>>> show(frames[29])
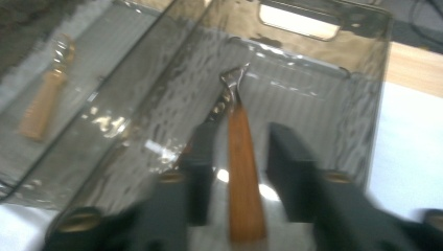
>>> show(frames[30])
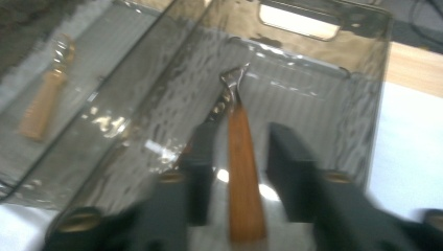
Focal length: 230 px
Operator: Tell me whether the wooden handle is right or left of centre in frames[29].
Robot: left
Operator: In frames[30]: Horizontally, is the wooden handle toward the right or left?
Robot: left
